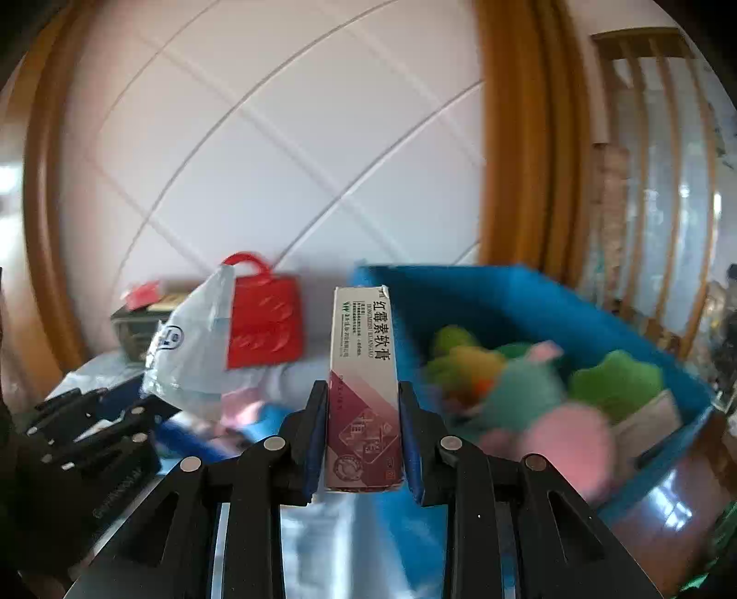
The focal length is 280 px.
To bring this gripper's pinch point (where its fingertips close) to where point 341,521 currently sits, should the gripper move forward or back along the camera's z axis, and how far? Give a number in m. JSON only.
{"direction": "forward", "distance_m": 0.228}

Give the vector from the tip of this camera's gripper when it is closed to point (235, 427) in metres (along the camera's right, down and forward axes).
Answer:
(-0.249, 0.184, 0.354)

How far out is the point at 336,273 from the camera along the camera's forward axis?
2.802ft

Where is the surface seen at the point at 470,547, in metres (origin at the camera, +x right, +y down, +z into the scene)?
(0.022, 0.047, 0.040)

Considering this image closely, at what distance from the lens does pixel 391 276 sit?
0.608 metres

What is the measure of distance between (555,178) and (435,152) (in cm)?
42.7

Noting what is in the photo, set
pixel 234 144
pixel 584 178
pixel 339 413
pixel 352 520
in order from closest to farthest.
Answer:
1. pixel 339 413
2. pixel 352 520
3. pixel 234 144
4. pixel 584 178

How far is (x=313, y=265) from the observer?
2.727ft

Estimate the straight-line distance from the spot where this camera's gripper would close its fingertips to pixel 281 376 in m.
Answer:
0.635

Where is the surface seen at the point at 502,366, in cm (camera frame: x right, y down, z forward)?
(20.9, 7.7, 38.3)

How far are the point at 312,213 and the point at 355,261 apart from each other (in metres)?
0.195

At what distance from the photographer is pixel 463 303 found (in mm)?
650

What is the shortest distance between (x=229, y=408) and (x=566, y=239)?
112.6 cm

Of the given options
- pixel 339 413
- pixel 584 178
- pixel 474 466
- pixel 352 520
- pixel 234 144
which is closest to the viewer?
pixel 474 466

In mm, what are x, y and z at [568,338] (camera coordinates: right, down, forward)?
(398, 47, 443)

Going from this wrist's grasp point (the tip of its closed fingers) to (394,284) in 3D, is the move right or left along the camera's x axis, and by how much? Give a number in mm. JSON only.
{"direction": "right", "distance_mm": 69}

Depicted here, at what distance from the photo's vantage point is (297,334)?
0.725 metres

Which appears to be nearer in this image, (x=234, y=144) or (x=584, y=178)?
(x=234, y=144)

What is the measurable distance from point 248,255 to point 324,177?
30.3 cm

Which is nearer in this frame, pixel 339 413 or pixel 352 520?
pixel 339 413

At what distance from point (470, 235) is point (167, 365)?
3.088 ft

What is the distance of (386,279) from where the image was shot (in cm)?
60.9

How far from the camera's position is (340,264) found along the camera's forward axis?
0.846 meters

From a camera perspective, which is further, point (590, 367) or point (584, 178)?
point (584, 178)

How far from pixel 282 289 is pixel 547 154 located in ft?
2.990

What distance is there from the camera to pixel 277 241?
77.9cm

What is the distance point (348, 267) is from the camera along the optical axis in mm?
856
